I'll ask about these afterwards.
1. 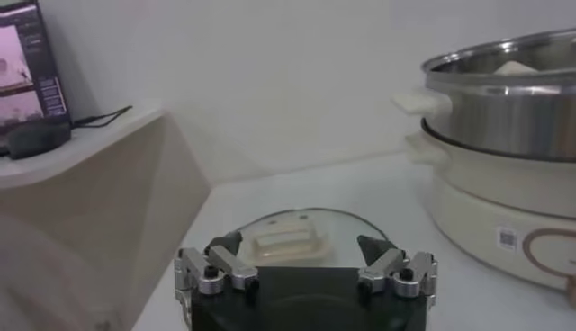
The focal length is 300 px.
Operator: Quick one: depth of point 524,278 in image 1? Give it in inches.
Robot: That's 12.0 inches.
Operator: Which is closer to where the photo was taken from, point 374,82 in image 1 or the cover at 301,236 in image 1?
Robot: Should be the cover at 301,236 in image 1.
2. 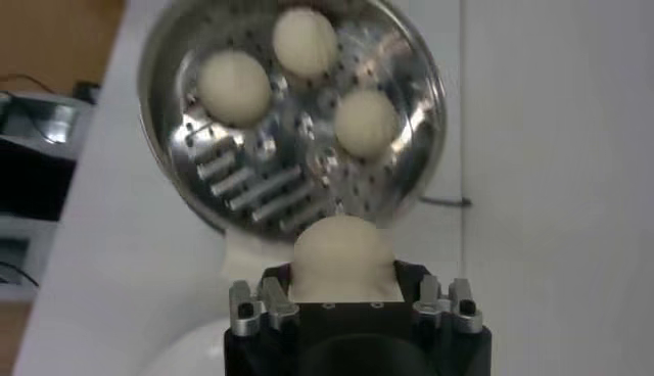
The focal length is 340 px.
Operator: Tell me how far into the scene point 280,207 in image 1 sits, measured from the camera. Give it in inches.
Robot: Around 22.1 inches.
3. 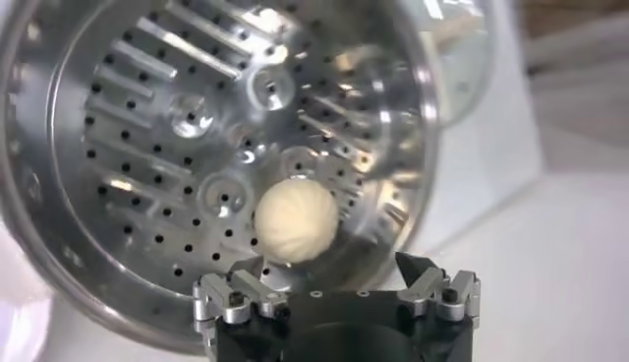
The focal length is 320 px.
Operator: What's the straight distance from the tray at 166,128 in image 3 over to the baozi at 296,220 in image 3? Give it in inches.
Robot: roughly 5.0 inches
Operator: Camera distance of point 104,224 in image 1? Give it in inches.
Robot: Around 31.6 inches.
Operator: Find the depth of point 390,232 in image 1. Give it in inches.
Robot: Around 16.9 inches.
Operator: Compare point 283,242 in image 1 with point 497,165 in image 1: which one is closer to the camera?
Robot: Point 497,165 in image 1 is closer.
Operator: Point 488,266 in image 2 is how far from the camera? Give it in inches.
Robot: I'd estimate 21.6 inches.
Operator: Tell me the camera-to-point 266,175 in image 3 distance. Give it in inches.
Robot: The camera is 11.5 inches from point 266,175 in image 3.
